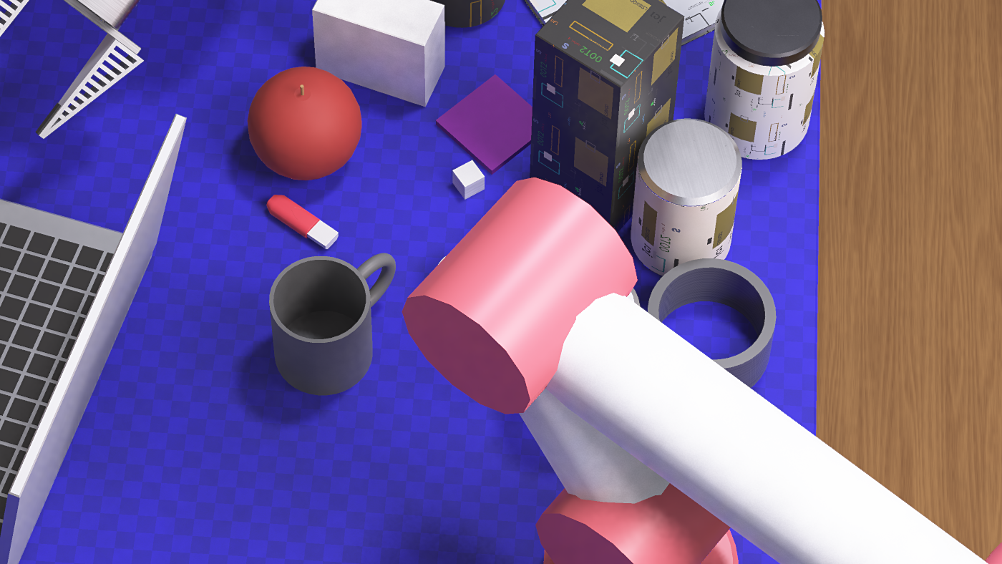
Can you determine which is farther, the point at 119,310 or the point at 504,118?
the point at 504,118

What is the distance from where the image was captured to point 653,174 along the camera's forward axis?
7.267 feet

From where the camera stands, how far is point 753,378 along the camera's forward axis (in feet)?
7.361

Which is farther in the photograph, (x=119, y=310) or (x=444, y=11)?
(x=444, y=11)

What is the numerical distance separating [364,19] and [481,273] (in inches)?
17.54

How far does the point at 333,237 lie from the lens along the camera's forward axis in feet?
7.555

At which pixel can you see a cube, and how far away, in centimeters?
[468, 180], 232.1 centimeters

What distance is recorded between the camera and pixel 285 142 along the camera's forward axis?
89.82 inches

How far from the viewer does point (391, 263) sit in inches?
88.25

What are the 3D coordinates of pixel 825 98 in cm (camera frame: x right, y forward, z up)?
(32.8, 316.3, 18.5)

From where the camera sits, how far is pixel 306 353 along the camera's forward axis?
2195 mm

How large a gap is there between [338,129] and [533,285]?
0.407 metres

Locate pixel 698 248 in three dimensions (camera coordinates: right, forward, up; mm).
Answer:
(143, 2258, 24)

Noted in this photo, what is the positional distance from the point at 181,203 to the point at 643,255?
1.134 ft

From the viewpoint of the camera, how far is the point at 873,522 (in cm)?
196.1

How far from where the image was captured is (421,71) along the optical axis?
91.93 inches

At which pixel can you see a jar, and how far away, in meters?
(764,73), 2.252 meters

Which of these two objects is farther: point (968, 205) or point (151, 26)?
point (968, 205)

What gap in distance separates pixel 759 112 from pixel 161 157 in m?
0.455
